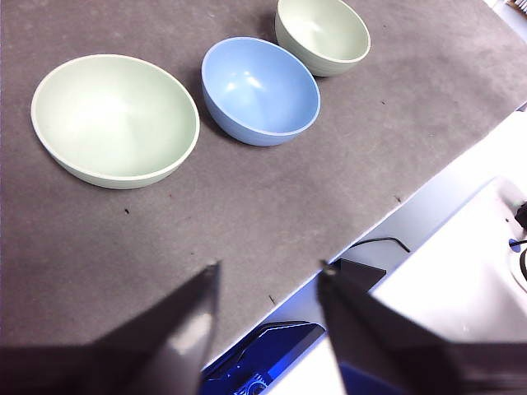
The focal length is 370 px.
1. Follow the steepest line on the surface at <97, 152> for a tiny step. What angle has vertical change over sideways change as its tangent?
9°
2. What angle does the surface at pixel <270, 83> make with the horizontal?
47°
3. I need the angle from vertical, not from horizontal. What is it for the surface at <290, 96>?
35°
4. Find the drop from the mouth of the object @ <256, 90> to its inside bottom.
51mm
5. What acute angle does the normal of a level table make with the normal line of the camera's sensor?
34°
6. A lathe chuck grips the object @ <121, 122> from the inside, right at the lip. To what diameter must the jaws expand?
130mm
